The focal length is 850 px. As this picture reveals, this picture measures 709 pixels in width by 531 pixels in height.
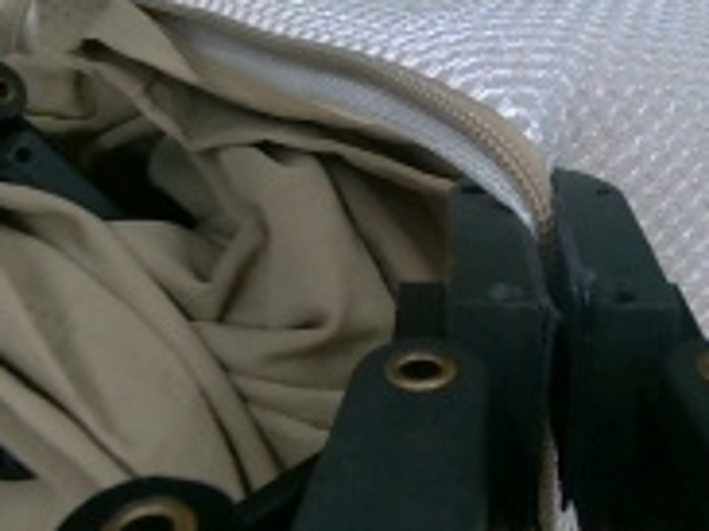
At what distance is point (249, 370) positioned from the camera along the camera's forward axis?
153 millimetres

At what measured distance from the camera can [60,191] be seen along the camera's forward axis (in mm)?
165

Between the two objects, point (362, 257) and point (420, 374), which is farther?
point (362, 257)

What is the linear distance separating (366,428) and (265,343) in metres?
0.09

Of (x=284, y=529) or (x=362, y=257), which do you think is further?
(x=362, y=257)

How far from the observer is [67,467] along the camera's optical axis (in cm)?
12.5

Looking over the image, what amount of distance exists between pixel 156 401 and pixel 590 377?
0.08 meters

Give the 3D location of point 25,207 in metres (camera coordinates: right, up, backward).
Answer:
(-0.057, 0.011, -0.156)

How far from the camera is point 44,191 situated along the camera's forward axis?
6.35 inches

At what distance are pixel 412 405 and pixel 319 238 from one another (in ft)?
0.29

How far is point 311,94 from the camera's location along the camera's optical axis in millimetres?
135

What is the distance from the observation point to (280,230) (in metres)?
0.15

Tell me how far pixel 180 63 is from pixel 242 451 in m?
0.07

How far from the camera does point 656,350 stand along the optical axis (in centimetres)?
7.5

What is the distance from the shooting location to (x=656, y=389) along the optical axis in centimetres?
7.1

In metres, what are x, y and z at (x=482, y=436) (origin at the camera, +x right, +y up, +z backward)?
(0.010, -0.013, -0.064)

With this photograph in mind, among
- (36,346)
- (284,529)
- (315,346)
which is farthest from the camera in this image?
(315,346)

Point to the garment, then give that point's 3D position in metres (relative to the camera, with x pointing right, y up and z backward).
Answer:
[118,304], at (-0.040, -0.006, -0.151)
